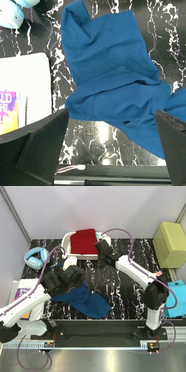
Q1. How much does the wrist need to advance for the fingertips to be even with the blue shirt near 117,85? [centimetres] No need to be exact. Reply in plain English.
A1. Still 14 cm.

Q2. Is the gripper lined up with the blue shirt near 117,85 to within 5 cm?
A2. Nope

